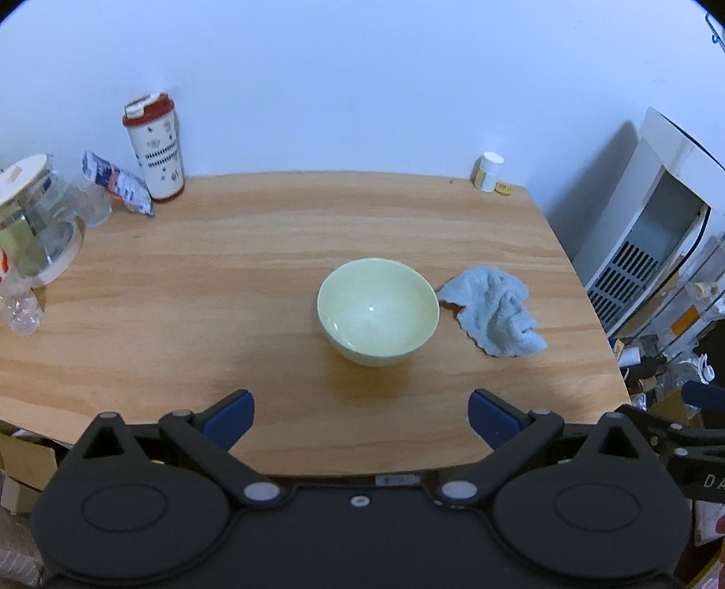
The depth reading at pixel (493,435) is 11.5 centimeters.
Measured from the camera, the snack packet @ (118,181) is 42.6 centimeters away.
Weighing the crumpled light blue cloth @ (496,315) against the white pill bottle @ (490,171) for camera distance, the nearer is the crumpled light blue cloth.
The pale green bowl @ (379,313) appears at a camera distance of 38.4 centimeters.
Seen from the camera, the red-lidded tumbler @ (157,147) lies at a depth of 42.2 centimeters.
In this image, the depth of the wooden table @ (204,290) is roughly 40.8 centimeters.
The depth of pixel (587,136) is 50.8 centimeters.
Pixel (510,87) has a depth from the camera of 44.9 centimeters.
